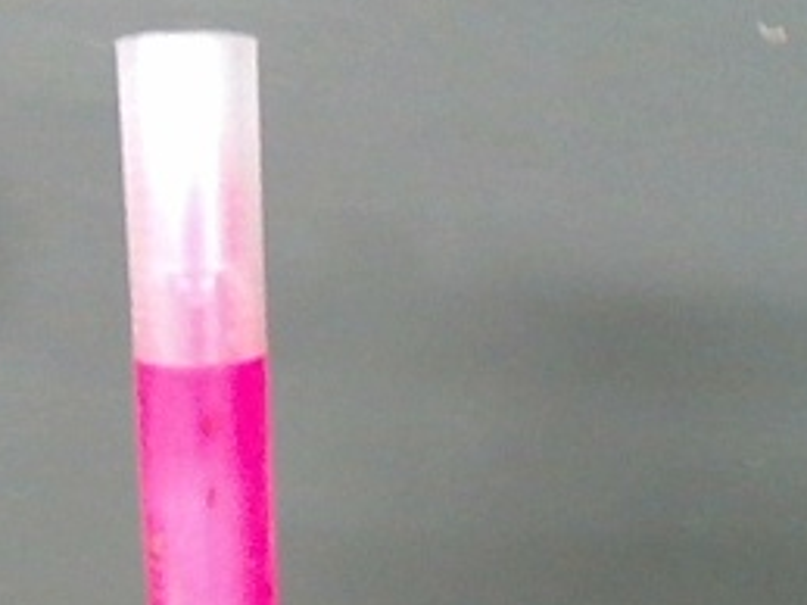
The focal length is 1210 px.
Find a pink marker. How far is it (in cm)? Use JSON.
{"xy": [185, 79], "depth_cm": 13.1}
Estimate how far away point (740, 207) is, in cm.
37.9
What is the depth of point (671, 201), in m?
0.379
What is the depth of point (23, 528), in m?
0.423
